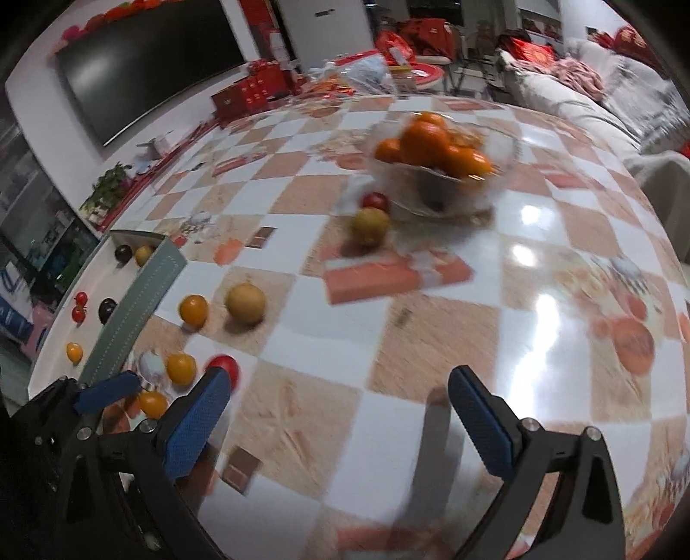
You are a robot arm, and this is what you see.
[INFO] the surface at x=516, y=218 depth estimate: 16.6 cm
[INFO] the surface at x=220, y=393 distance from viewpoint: 10.0 cm
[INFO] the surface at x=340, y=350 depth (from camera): 14.3 cm
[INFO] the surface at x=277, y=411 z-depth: 13.0 cm
